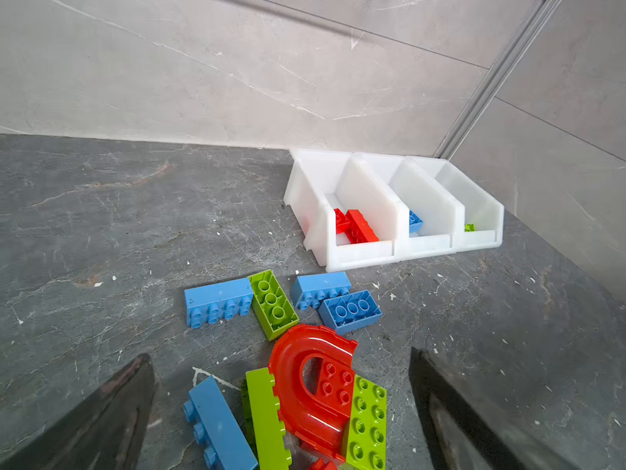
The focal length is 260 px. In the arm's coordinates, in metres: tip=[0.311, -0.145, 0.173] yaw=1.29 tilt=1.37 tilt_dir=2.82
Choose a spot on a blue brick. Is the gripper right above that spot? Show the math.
Blue brick: at (216, 431)
Where the gripper would land: below the picture
Gap right in the picture ≈ -0.018 m
Gap up in the picture ≈ 0.017 m
Picture right, in the arm's axes = (cos(yaw), sin(yaw)) = (cos(1.29), sin(1.29)) = (0.277, 0.961)
Picture up, in the arm's axes = (-sin(yaw), cos(yaw)) = (-0.961, 0.277)
Move = gap right × picture right + gap up × picture up = -0.018 × (0.277, 0.961) + 0.017 × (-0.961, 0.277) = (-0.021, -0.013) m
Target = tip + move = (0.311, -0.145) + (-0.021, -0.013) = (0.290, -0.158) m
Length of the move = √((-0.021)² + (-0.013)²) = 0.025 m
Lined up (within 0.02 m)? 0.025 ≥ 0.02, so no
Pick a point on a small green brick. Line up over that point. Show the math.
Small green brick: at (258, 387)
Where the gripper would land: below the picture
Gap right in the picture ≈ 0.009 m
Gap up in the picture ≈ 0.045 m
Picture right, in the arm's axes = (cos(yaw), sin(yaw)) = (cos(1.29), sin(1.29)) = (0.277, 0.961)
Picture up, in the arm's axes = (-sin(yaw), cos(yaw)) = (-0.961, 0.277)
Move = gap right × picture right + gap up × picture up = 0.009 × (0.277, 0.961) + 0.045 × (-0.961, 0.277) = (-0.041, 0.021) m
Target = tip + move = (0.311, -0.145) + (-0.041, 0.021) = (0.270, -0.124) m
Length of the move = √((-0.041)² + 0.021²) = 0.046 m
Already lined up (within 0.02 m)? 0.046 ≥ 0.02, so no
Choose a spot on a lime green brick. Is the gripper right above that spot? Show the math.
Lime green brick: at (274, 310)
Where the gripper would land: below the picture
Gap right in the picture ≈ 0.021 m
Gap up in the picture ≈ 0.118 m
Picture right, in the arm's axes = (cos(yaw), sin(yaw)) = (cos(1.29), sin(1.29)) = (0.277, 0.961)
Picture up, in the arm's axes = (-sin(yaw), cos(yaw)) = (-0.961, 0.277)
Move = gap right × picture right + gap up × picture up = 0.021 × (0.277, 0.961) + 0.118 × (-0.961, 0.277) = (-0.108, 0.053) m
Target = tip + move = (0.311, -0.145) + (-0.108, 0.053) = (0.203, -0.092) m
Length of the move = √((-0.108)² + 0.053²) = 0.120 m
Lined up (within 0.02 m)? 0.120 ≥ 0.02, so no
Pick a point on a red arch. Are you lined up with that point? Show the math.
Red arch: at (310, 416)
Where the gripper would land: below the picture
Gap right in the picture ≈ 0.057 m
Gap up in the picture ≈ 0.035 m
Picture right, in the arm's axes = (cos(yaw), sin(yaw)) = (cos(1.29), sin(1.29)) = (0.277, 0.961)
Picture up, in the arm's axes = (-sin(yaw), cos(yaw)) = (-0.961, 0.277)
Move = gap right × picture right + gap up × picture up = 0.057 × (0.277, 0.961) + 0.035 × (-0.961, 0.277) = (-0.018, 0.064) m
Target = tip + move = (0.311, -0.145) + (-0.018, 0.064) = (0.293, -0.081) m
Length of the move = √((-0.018)² + 0.064²) = 0.066 m
Lined up (within 0.02 m)? 0.066 ≥ 0.02, so no
